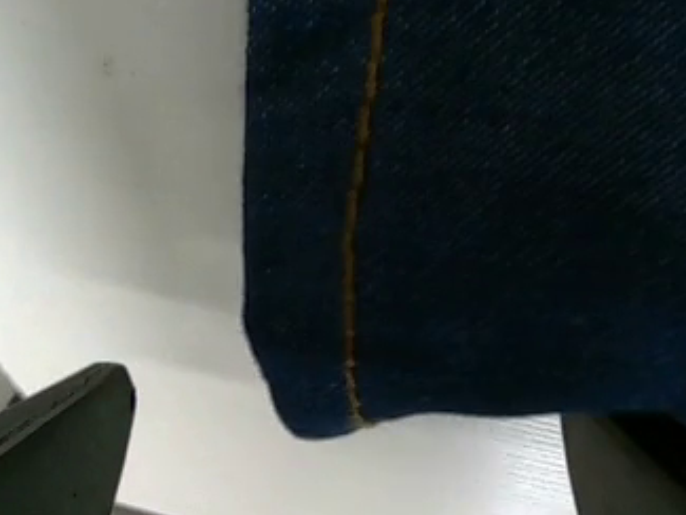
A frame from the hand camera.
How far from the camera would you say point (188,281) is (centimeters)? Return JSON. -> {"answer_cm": 16.0}
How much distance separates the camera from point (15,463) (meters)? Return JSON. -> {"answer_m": 0.106}
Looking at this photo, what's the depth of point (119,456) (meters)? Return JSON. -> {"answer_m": 0.148}
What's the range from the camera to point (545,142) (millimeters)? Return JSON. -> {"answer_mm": 89}
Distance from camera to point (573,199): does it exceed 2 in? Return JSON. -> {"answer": true}
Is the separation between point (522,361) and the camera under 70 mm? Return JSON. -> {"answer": false}
